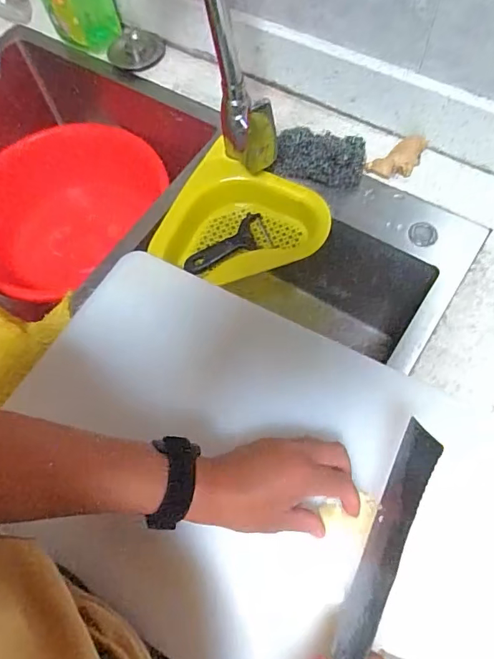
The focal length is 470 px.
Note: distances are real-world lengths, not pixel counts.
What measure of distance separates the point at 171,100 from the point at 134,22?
0.178 meters

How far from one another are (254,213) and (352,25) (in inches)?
9.68

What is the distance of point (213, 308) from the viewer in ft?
1.719

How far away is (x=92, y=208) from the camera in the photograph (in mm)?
868

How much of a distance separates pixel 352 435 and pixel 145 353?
0.237 meters

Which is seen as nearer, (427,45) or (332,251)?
(427,45)

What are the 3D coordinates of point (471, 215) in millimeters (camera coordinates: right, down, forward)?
(275, -139, 573)

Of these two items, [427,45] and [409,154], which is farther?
[409,154]

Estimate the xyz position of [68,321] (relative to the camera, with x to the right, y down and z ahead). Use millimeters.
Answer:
(-206, -9, 541)

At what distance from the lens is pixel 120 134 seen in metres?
0.823

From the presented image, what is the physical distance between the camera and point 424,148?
604 millimetres

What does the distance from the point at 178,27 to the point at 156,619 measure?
2.530 ft

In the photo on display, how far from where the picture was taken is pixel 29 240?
0.865 meters

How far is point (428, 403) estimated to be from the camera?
0.473 meters

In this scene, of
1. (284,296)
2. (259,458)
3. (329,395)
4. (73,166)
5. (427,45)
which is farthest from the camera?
(73,166)

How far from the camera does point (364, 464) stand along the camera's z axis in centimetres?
45.1

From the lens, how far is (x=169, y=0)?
0.685 metres

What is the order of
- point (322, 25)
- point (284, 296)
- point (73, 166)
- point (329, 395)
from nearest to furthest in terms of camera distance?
point (329, 395) < point (322, 25) < point (284, 296) < point (73, 166)

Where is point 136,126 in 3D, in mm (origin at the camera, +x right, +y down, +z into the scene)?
(-186, -343, 792)

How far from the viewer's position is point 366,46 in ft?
1.844

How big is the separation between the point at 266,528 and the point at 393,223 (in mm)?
383

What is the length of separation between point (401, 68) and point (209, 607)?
0.614 m
